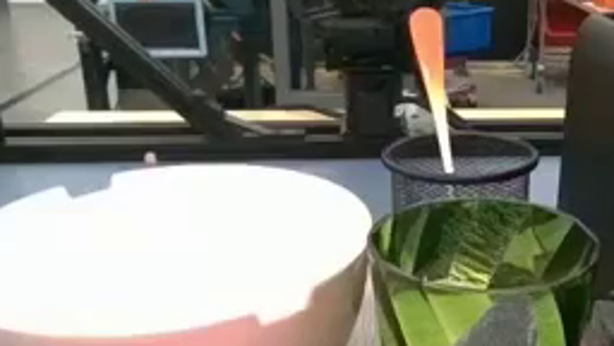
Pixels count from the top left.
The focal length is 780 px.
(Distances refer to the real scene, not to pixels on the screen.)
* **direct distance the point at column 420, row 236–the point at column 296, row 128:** 49 centimeters
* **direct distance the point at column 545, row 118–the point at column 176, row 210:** 47 centimeters
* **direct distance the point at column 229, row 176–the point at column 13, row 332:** 18 centimeters
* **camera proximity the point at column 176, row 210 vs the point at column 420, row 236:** the point at column 420, row 236
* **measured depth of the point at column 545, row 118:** 79 centimeters
